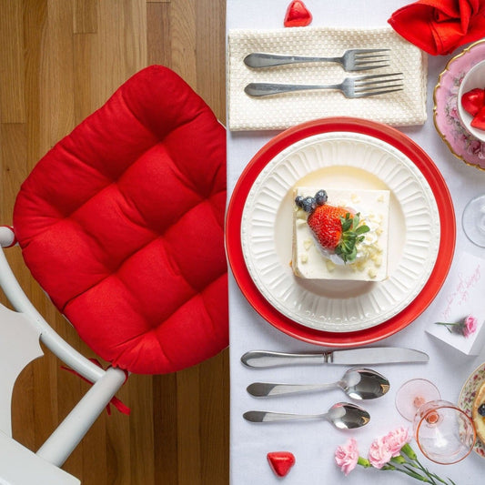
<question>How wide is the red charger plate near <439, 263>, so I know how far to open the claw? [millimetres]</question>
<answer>284 millimetres wide.</answer>
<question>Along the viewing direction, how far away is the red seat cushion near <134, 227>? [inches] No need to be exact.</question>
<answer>50 inches or so.</answer>
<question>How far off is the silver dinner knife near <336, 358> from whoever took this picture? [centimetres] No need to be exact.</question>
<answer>Its depth is about 106 centimetres.</answer>
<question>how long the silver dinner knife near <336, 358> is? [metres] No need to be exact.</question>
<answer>It comes to about 0.23 metres.</answer>
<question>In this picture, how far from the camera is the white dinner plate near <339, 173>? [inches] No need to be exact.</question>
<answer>The white dinner plate near <339, 173> sits about 41 inches away.</answer>
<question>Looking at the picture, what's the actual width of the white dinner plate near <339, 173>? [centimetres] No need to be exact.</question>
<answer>Maybe 25 centimetres.</answer>
